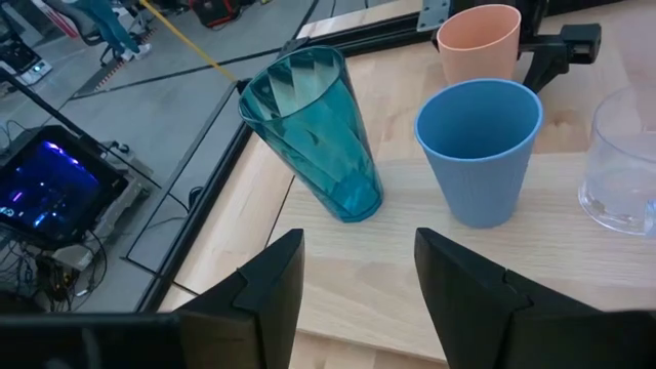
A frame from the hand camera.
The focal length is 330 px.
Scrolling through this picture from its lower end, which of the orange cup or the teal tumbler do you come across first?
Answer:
The teal tumbler.
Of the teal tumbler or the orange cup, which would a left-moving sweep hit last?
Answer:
The teal tumbler.
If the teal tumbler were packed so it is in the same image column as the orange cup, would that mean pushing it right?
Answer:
Yes.
